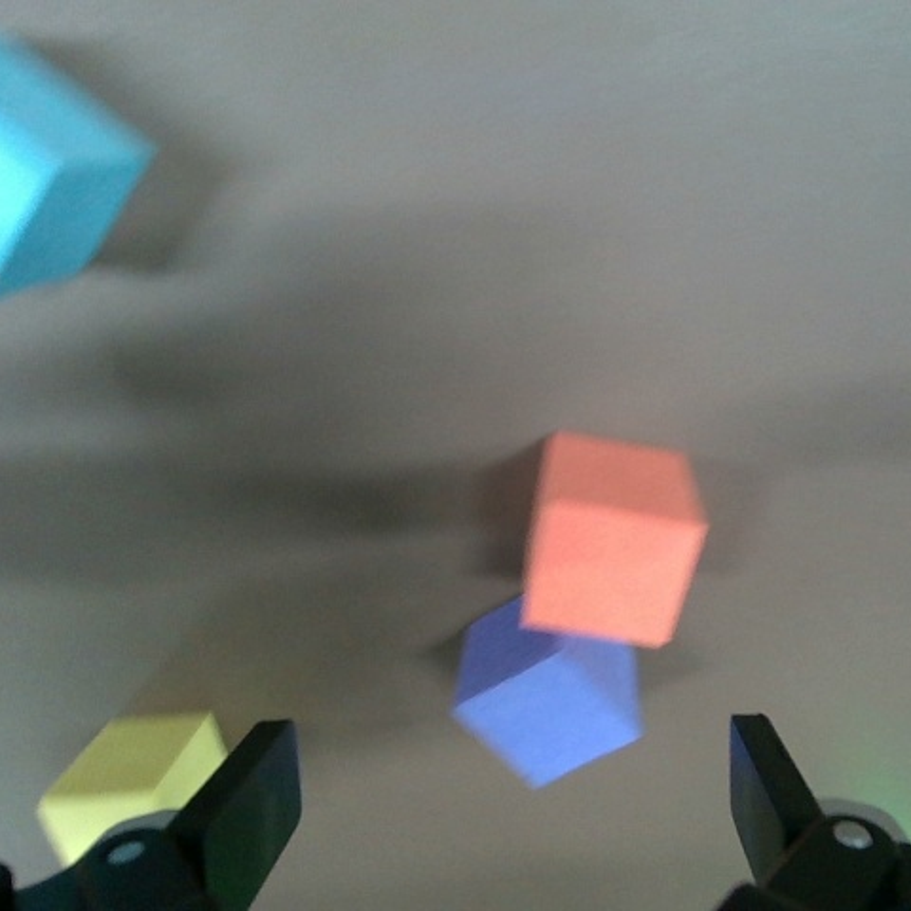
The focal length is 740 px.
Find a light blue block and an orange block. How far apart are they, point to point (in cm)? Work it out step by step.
Light blue block: at (547, 701), depth ≈ 31.6 cm
Orange block: at (619, 517), depth ≈ 27.0 cm
Difference across the image ≈ 8.7 cm
Depth difference = 31.6 - 27.0 = 4.6 cm
Distance = √(difference across the image² + depth difference²) = √(8.7² + 4.6²) = 9.8 cm
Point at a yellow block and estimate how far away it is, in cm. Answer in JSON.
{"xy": [141, 767], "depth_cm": 37.1}
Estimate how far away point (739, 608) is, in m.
0.365
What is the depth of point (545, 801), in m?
0.432
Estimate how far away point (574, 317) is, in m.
0.300
